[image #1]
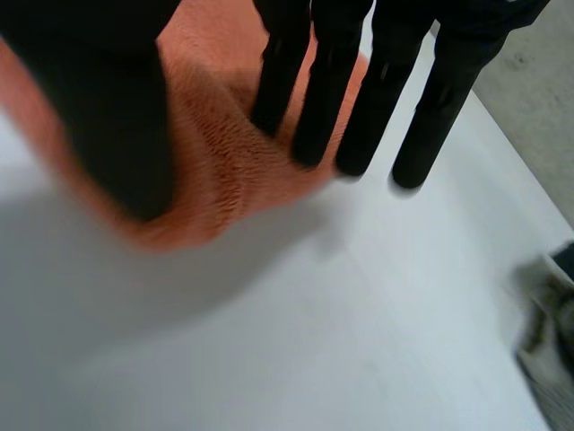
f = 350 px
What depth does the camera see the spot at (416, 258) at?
About 9.5 inches.
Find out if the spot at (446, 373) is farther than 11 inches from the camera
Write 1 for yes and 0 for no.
0
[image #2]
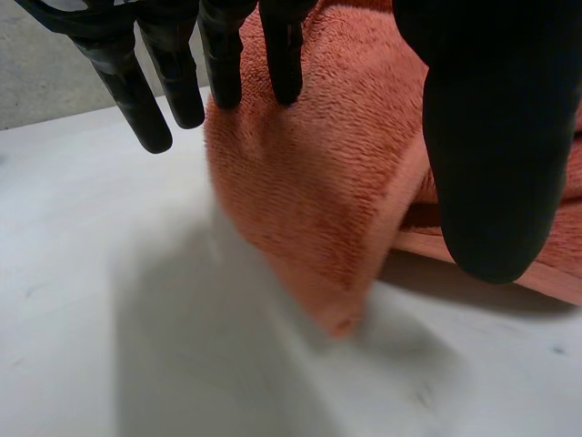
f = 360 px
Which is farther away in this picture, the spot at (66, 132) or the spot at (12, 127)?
My answer is the spot at (12, 127).
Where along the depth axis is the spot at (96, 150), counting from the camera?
Roughly 14.7 inches from the viewpoint.
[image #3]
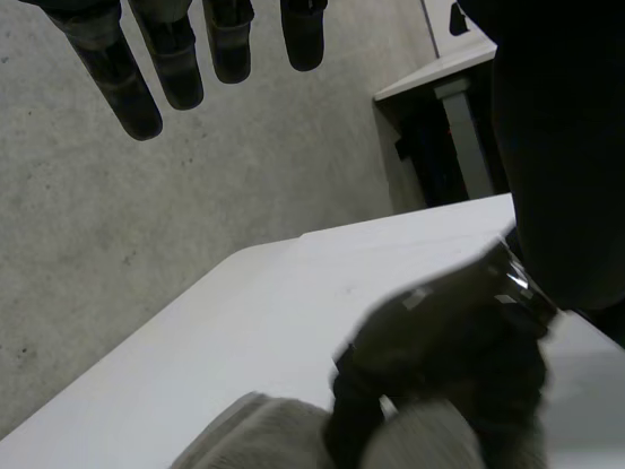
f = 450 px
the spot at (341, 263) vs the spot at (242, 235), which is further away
Probably the spot at (242, 235).
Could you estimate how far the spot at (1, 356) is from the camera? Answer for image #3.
Approximately 22.5 inches.
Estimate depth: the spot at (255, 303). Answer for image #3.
The camera is 24.9 inches from the spot at (255, 303).
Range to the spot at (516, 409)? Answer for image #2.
5.7 inches.
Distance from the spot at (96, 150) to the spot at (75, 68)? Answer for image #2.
Estimated: 11.7 inches.
